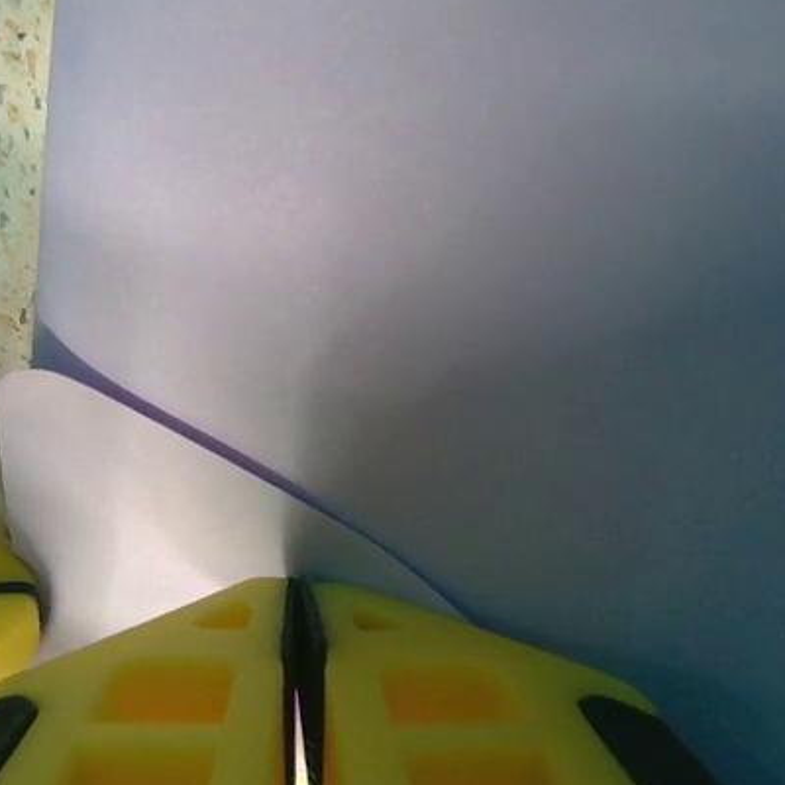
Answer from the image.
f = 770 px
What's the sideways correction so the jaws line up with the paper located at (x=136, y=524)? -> For the paper located at (x=136, y=524): 2.3cm to the left.
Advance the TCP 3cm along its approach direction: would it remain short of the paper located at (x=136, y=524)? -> no
